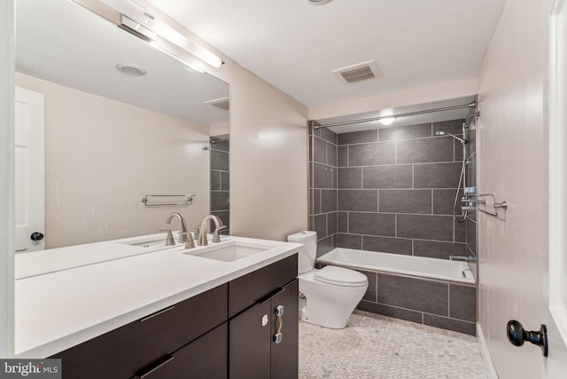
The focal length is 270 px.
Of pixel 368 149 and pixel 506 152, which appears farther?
pixel 368 149

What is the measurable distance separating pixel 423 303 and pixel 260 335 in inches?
74.8

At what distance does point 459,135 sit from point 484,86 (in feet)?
4.16

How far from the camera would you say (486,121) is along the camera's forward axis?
1862mm

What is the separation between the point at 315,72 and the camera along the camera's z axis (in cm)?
224

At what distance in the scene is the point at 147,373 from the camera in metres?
0.78

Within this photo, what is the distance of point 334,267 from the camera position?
270 cm

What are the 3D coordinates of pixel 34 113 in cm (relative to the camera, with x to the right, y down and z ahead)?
(-95, -29, 102)

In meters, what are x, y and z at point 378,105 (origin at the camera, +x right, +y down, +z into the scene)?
(0.97, -0.85, 2.72)

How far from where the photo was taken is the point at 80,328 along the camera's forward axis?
65cm

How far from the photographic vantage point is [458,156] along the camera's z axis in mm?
3098

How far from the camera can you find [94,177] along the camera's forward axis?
122 cm

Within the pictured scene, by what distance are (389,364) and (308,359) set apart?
577 millimetres

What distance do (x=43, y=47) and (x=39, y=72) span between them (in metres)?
0.12

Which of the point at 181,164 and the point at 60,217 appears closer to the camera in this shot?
the point at 60,217

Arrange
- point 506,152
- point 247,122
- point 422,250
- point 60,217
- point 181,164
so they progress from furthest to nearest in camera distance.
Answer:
point 422,250 → point 247,122 → point 181,164 → point 506,152 → point 60,217

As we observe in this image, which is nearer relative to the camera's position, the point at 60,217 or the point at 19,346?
the point at 19,346

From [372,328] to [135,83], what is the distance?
2631mm

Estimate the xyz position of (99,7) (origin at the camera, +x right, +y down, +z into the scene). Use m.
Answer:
(-0.85, -0.84, 1.24)

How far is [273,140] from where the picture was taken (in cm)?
247

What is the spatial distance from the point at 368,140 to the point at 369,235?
1279 millimetres

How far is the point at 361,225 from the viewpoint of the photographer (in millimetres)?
3686

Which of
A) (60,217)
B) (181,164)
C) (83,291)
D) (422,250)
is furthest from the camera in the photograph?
(422,250)
